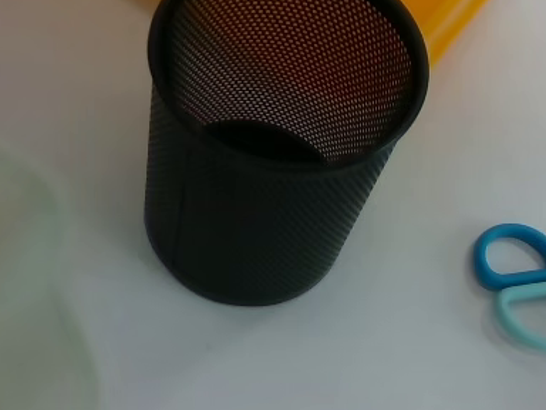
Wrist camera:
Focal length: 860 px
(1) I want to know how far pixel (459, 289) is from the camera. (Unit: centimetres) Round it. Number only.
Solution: 34
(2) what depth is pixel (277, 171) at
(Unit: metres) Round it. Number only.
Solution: 0.24
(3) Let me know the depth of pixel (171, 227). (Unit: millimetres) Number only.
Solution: 297
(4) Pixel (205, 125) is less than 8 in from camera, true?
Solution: No
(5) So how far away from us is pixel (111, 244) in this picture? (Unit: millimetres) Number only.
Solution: 325
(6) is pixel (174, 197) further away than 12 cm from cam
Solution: Yes
